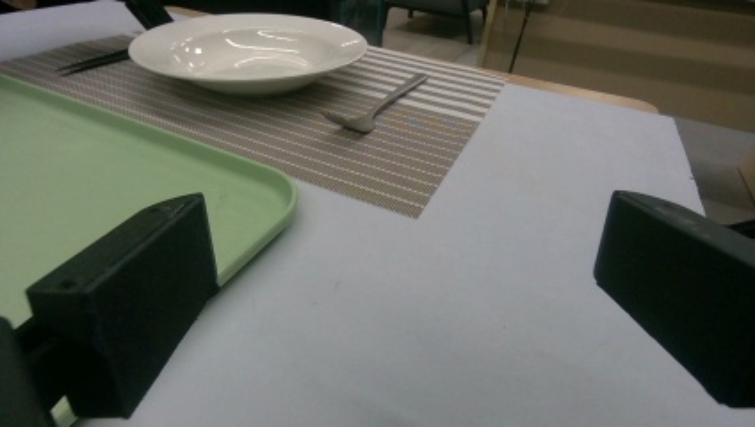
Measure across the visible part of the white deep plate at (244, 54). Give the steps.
Real size ~ 19.5 cm
Edges: (130, 55), (362, 55)
Size in the image = 362 - 130 = 232 px
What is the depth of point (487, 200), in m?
0.247
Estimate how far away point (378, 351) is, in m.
0.159
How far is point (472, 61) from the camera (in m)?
2.771
